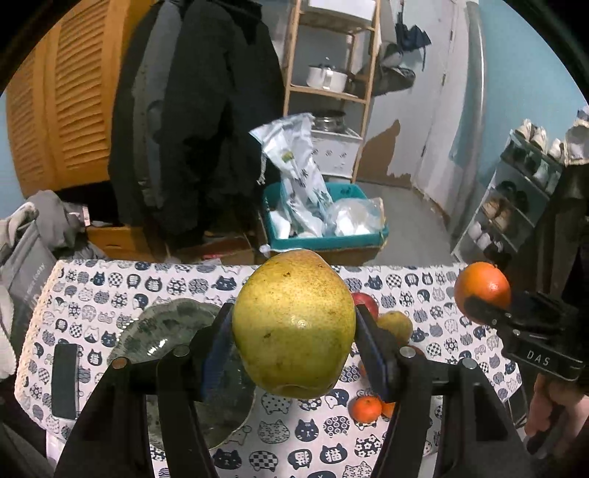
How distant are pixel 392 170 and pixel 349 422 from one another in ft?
6.201

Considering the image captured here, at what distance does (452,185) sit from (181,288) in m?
1.900

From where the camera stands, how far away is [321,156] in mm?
751

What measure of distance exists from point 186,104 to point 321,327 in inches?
21.41

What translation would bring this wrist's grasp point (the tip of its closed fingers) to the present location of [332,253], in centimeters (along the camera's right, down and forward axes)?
(11.2, -2.0, 49.4)

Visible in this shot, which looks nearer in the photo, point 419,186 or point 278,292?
point 278,292

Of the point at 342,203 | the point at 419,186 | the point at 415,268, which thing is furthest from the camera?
the point at 419,186

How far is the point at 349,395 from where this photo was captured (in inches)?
11.53

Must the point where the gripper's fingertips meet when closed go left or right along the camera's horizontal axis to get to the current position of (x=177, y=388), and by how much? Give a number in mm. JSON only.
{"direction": "left", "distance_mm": 35}

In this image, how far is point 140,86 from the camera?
350mm

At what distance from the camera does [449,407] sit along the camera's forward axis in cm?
5.0

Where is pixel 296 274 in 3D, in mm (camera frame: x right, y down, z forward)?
(1, 12, 100)

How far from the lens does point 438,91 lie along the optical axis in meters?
1.189

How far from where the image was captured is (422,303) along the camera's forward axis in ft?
1.449

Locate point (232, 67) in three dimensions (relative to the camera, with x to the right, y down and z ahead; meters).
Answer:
(-0.152, -0.458, 0.422)

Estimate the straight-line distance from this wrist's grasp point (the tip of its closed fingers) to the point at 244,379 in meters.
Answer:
0.234

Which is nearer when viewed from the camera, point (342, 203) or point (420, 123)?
point (342, 203)

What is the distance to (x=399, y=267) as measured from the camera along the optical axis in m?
0.486

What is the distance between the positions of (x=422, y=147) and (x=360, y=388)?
1945 millimetres

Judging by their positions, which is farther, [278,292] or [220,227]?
[220,227]

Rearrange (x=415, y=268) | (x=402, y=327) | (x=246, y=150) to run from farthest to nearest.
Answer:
(x=246, y=150) → (x=415, y=268) → (x=402, y=327)

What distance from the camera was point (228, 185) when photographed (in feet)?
2.060

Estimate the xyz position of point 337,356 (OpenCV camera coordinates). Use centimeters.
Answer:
(1.8, 4.5, 8.5)

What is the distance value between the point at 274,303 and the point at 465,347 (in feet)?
1.679

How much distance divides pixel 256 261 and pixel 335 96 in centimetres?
65.3

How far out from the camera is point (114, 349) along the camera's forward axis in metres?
0.253

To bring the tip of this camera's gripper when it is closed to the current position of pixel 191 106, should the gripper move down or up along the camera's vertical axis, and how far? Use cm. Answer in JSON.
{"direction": "up", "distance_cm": 36.2}
